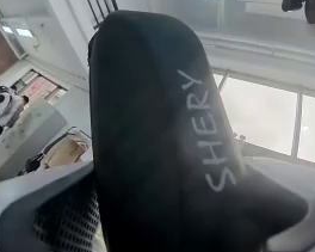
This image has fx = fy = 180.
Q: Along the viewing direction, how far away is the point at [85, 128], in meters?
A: about 3.527 m
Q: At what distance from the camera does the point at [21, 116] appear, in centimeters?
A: about 342.4 cm
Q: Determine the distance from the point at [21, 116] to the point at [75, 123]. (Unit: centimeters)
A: about 120.0 cm
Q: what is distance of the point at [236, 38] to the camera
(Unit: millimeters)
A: about 3345 mm
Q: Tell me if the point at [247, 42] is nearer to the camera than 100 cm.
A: nope
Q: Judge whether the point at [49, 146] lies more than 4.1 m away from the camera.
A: nope
